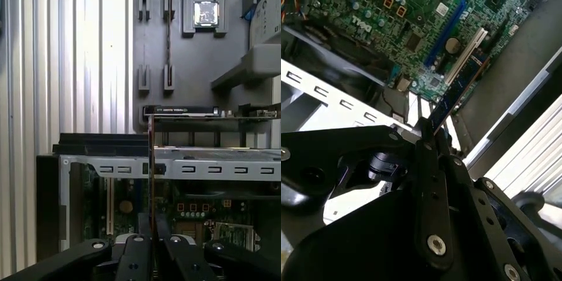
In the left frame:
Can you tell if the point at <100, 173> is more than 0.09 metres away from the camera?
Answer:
yep
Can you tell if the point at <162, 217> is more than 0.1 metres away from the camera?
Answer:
yep
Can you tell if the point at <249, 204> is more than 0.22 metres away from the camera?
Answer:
yep
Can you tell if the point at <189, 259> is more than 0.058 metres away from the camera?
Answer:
yep
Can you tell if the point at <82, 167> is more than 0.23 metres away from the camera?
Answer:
yep
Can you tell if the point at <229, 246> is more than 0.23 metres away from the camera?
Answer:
nope
